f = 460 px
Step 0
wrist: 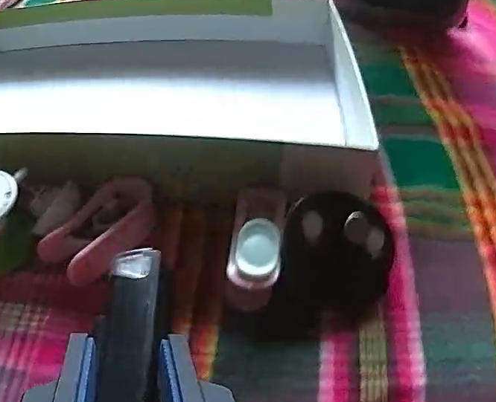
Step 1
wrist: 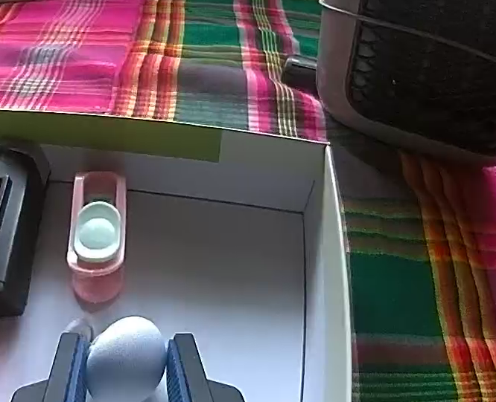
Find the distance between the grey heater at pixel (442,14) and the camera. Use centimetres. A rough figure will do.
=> 17
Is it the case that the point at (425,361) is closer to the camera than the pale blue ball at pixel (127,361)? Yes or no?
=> no
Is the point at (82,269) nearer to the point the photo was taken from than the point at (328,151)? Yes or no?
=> yes
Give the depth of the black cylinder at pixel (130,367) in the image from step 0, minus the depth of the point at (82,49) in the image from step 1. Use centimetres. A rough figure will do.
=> -15
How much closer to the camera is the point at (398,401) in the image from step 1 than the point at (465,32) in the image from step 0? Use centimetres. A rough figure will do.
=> 20
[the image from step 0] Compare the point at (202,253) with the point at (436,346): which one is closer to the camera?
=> point at (436,346)
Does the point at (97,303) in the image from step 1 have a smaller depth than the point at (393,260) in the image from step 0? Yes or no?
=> yes
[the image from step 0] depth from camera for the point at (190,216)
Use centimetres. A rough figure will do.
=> 19
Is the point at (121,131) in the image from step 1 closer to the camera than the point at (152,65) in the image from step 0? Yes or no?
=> yes
